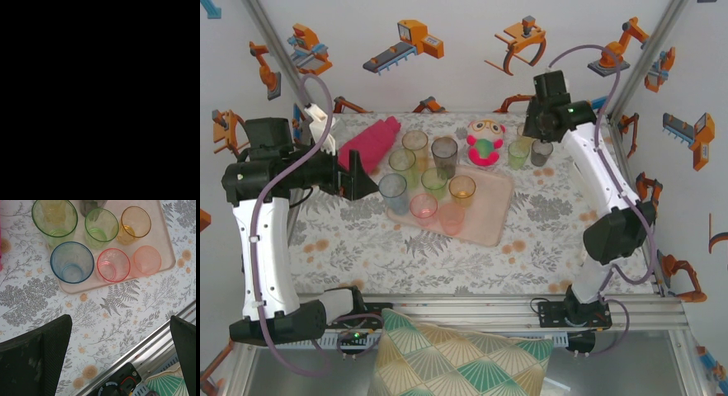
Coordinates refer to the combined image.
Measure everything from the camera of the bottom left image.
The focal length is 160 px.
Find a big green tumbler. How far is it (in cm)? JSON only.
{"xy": [54, 217], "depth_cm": 36.7}
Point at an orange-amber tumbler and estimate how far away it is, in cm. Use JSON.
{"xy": [135, 222], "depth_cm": 48.8}
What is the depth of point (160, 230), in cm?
53.5
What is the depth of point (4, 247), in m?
0.401
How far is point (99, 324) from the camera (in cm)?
46.4
